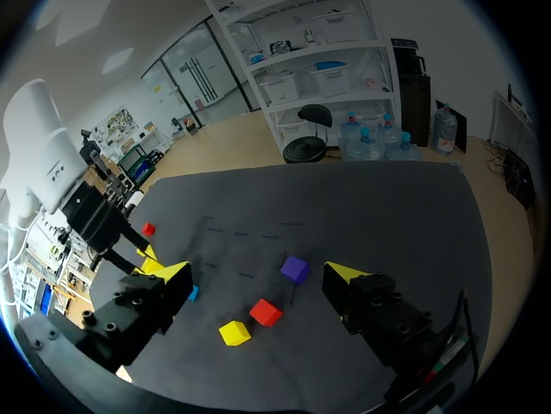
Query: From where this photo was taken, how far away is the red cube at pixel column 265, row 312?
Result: 217 mm.
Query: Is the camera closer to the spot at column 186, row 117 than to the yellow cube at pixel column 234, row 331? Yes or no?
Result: No.
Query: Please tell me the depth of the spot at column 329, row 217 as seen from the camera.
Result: 318 mm.
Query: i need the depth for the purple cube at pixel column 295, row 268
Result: 248 mm.
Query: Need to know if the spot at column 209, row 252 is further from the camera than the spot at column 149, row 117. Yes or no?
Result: No.
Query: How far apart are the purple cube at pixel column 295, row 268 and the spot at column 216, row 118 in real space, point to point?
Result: 4333 mm.
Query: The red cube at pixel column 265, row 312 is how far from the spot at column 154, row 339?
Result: 280 mm.
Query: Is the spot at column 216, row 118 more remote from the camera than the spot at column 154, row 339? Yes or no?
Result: Yes.
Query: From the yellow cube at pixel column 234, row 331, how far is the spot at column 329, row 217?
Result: 250 mm.
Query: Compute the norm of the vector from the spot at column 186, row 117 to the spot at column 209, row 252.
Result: 4726 mm.
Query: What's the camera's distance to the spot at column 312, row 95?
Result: 1284 mm.
